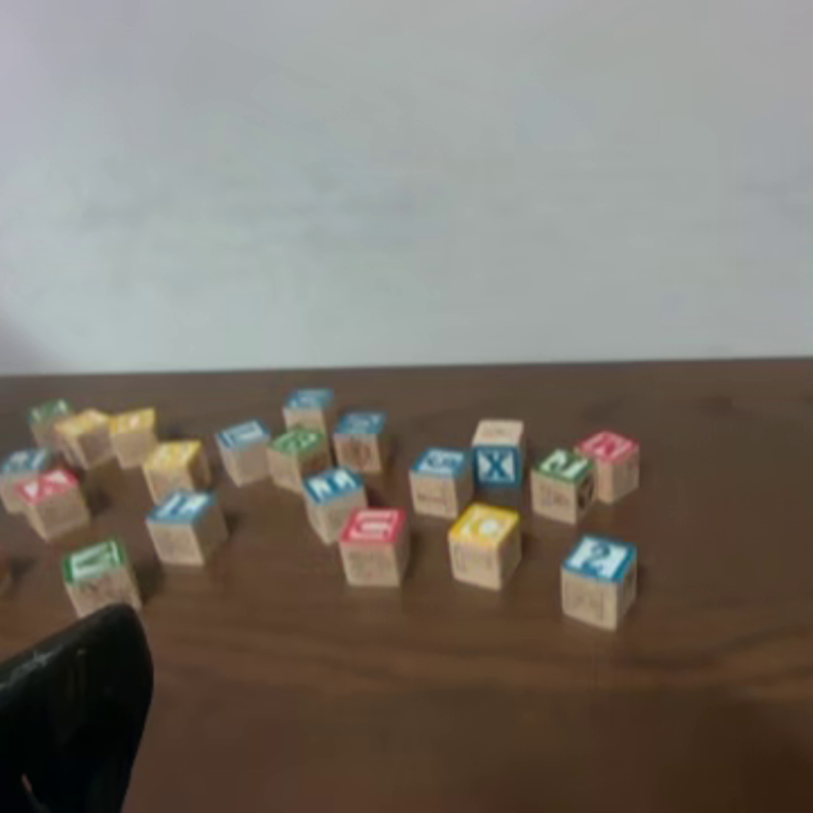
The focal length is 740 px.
If someone pokes the left side of the yellow block at (486, 522) from the camera's perspective, does it slide farther or closer with respect to the green block at (100, 556)?

farther

If I push the green block at (100, 556) from its right side, will it move away from the centre or toward the centre of the photo?

away from the centre

